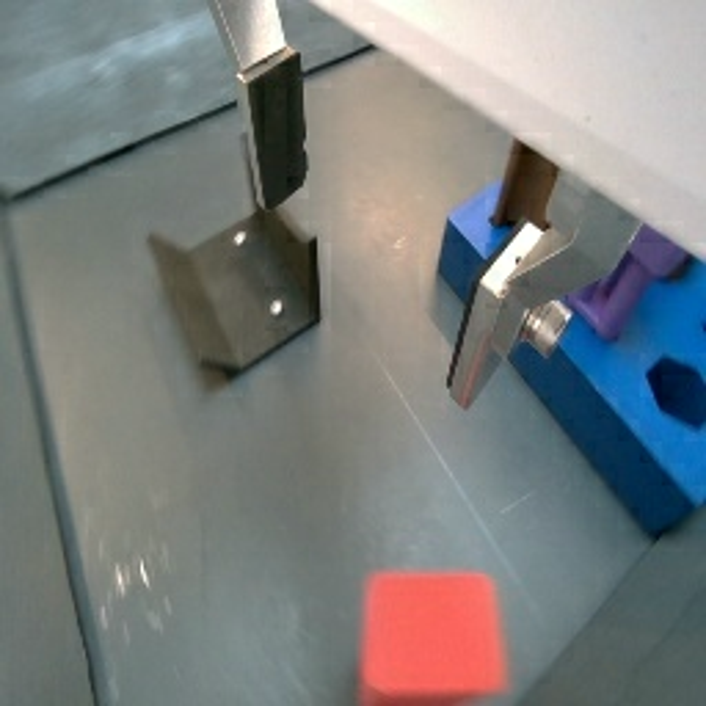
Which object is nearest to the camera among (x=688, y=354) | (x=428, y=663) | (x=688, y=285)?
(x=428, y=663)

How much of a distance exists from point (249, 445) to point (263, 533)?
0.053m

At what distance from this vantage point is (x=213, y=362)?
32.7cm

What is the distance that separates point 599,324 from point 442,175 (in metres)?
0.218

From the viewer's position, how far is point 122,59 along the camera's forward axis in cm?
47.5

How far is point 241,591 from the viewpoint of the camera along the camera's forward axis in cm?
28.3

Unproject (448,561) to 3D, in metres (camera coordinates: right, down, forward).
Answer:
(0.070, 0.106, 0.290)

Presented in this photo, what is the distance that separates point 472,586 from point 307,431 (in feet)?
0.673

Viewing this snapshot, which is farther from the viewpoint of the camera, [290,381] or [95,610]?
[290,381]

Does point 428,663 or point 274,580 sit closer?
point 428,663

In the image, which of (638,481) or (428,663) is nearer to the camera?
(428,663)

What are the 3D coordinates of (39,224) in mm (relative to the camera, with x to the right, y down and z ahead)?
(-310, -98, 433)

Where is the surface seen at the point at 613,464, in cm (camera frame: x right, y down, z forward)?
(19.0, 5.9, 30.1)

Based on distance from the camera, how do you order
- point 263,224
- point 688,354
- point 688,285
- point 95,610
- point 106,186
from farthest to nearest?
1. point 106,186
2. point 263,224
3. point 688,285
4. point 688,354
5. point 95,610

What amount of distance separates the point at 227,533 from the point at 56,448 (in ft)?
0.485

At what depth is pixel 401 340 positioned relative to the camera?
1.213ft

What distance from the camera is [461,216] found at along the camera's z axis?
0.364 metres

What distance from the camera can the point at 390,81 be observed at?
0.542 meters

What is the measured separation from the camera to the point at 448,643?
0.437 feet

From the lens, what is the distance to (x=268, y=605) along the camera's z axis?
0.279 meters

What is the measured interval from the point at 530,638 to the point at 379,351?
0.188 meters

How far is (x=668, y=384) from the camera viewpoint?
0.313 meters

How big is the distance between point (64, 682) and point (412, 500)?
0.227 meters
